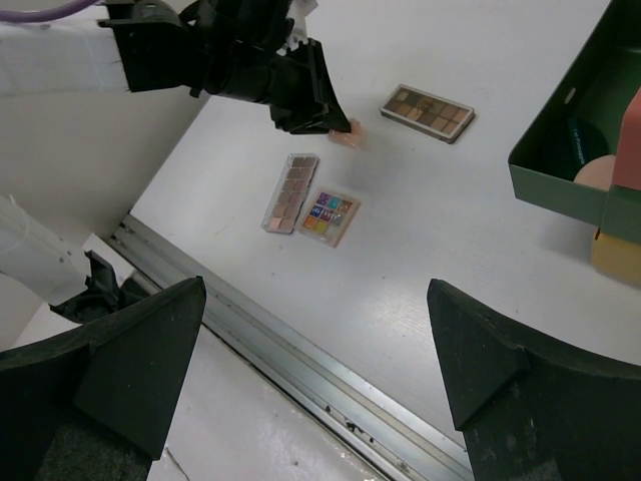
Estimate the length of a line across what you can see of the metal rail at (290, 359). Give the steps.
Real span ~ 6.5 cm
Endpoints: (274, 383), (306, 338)
Span in the image = sqrt((306 - 274)**2 + (383 - 338)**2) = 55 px
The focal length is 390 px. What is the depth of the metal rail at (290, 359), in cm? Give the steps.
Distance = focal length * real span / span in the image = 390 * 6.5 / 55 = 46.1 cm
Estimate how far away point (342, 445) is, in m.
0.400
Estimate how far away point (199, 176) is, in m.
0.717
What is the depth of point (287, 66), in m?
0.421
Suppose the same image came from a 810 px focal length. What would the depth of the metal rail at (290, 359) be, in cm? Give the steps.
Distance = focal length * real span / span in the image = 810 * 6.5 / 55 = 95.7 cm
